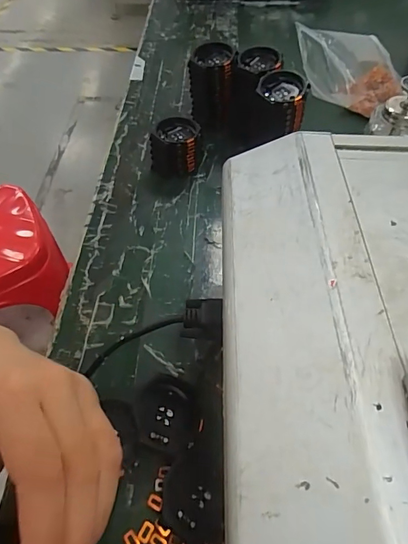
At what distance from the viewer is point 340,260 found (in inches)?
8.27

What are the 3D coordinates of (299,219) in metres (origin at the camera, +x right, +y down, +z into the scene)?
(0.053, -0.030, 0.232)

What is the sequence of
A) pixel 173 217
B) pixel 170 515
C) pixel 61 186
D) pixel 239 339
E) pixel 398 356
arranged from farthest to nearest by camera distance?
pixel 61 186, pixel 173 217, pixel 170 515, pixel 239 339, pixel 398 356

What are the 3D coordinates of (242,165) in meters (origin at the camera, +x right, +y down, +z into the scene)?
(0.026, -0.075, 0.284)

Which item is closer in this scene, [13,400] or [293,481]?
[293,481]

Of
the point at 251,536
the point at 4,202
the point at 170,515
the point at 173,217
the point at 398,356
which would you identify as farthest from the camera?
the point at 4,202

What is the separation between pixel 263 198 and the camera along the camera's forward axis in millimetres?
255

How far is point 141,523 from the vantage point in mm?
268

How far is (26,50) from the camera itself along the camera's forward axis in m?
2.28

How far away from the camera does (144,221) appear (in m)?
0.42

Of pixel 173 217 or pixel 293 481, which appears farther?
pixel 173 217

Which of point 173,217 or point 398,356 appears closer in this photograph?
point 398,356

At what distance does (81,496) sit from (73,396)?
0.05 m

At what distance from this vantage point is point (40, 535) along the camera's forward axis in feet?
0.52

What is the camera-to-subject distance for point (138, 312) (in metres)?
0.35

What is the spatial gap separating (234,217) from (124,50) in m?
2.45

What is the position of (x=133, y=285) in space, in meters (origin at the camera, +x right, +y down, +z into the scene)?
(-0.064, 0.010, 0.371)

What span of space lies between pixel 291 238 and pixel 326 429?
0.10 m

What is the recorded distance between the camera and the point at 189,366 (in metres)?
0.33

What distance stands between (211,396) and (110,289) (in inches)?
5.12

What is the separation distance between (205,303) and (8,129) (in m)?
2.00

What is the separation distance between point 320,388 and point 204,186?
1.027 feet

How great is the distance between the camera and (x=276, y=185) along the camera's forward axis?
0.26 metres
